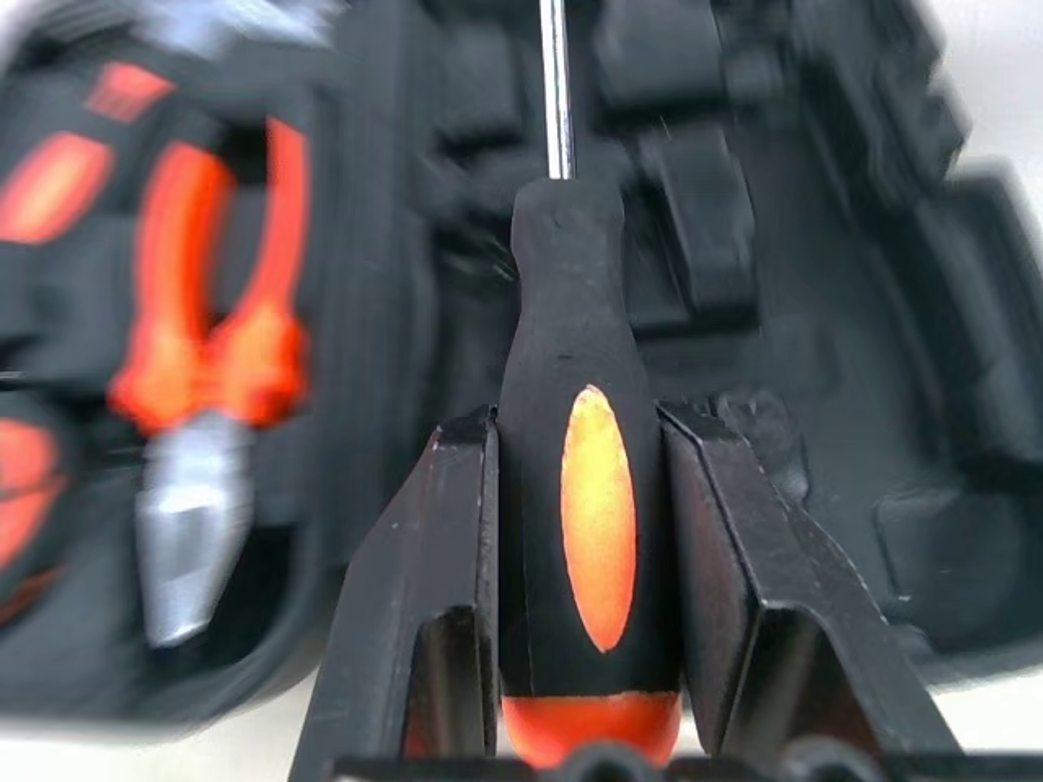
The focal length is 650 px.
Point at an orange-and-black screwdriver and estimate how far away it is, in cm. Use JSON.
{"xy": [589, 487], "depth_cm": 7.5}
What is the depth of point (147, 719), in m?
0.12
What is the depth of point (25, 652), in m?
0.13
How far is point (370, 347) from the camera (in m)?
0.15
